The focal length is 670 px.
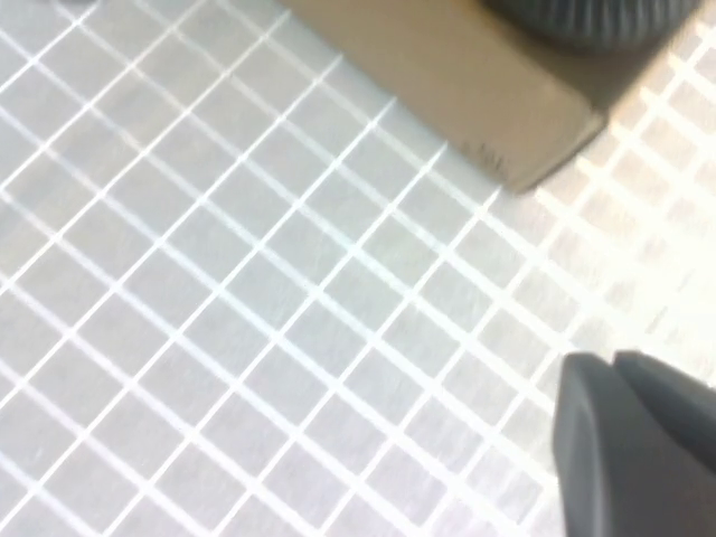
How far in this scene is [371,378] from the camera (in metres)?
0.42

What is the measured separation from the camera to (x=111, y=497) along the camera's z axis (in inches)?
15.37

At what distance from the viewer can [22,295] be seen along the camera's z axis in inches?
16.10

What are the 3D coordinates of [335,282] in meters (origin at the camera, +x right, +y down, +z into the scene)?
(-0.009, 0.004, 0.434)

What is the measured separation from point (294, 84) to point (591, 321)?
0.838 ft

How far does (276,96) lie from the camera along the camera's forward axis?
0.46 meters

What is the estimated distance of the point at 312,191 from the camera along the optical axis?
1.462 feet

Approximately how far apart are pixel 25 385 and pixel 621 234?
39.4 cm

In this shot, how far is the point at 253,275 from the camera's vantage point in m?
0.43

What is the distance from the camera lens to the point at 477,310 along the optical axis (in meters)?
0.44

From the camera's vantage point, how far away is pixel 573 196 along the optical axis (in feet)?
1.54

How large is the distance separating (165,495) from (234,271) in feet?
0.46

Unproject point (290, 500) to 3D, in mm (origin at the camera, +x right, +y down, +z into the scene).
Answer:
(-34, 133, 401)

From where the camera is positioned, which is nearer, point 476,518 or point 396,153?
point 476,518

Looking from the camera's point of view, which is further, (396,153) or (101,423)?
(396,153)

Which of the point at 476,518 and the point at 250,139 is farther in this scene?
the point at 250,139

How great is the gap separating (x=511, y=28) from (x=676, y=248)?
214 millimetres

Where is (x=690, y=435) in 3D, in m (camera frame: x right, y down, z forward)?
(0.037, 0.017, 0.074)

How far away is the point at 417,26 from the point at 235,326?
8.13 inches

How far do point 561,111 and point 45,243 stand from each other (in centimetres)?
31.1

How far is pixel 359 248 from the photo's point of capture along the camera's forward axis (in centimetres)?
44.1
